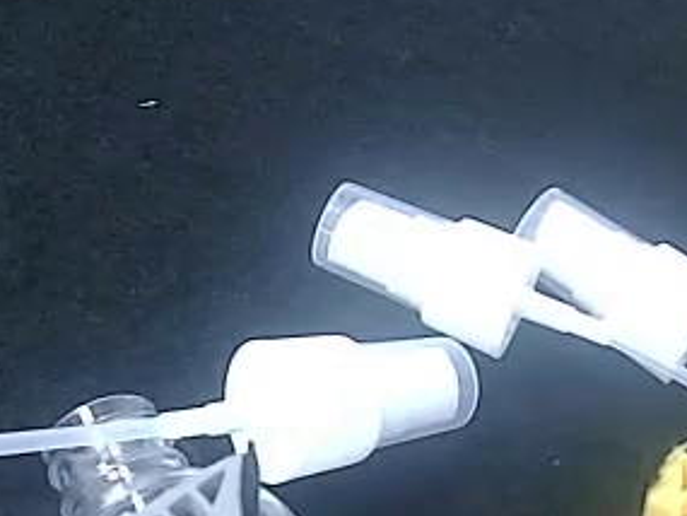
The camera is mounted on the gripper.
Q1. How much more distant than the spot at pixel <572, 447> is the spot at pixel <104, 30>? Tell me briefly.
A1. About 5.3 cm further away.

Q2. depth of the spot at pixel <599, 430> relative to the spot at pixel <336, 379>, how much more
Tell me briefly.
A2. Estimated 3.4 cm.

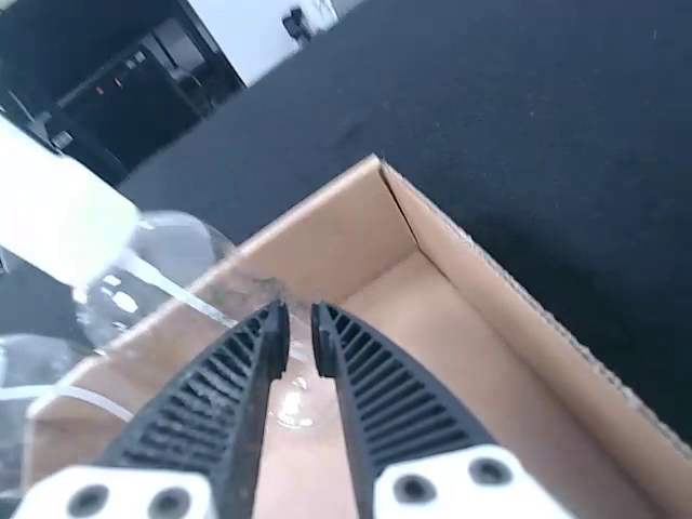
Q3. depth of the spot at pixel <498, 351> relative to the spot at pixel <577, 350>, how much more
Tell me briefly.
A3. Estimated 5.3 cm.

